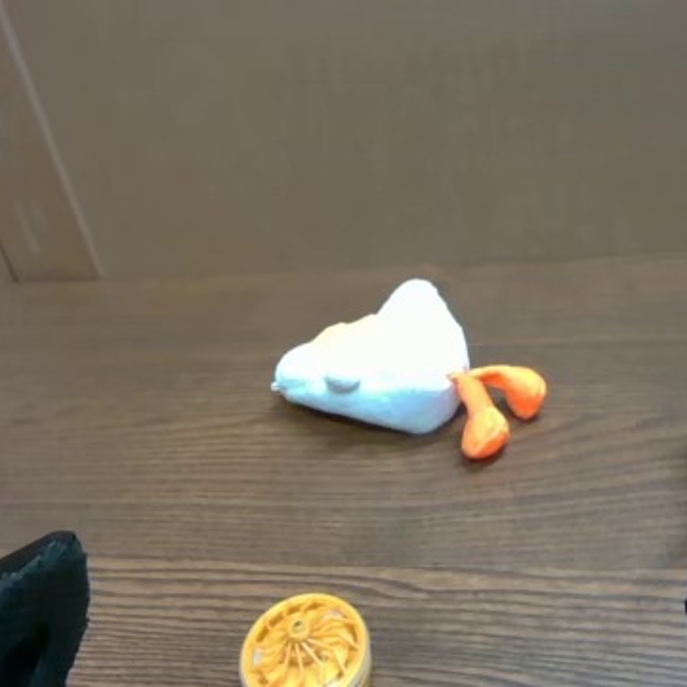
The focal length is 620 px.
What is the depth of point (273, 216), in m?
0.614
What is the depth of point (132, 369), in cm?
49.7
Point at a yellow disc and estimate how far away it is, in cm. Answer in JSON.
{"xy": [308, 638], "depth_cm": 24.6}
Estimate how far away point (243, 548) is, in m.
0.321
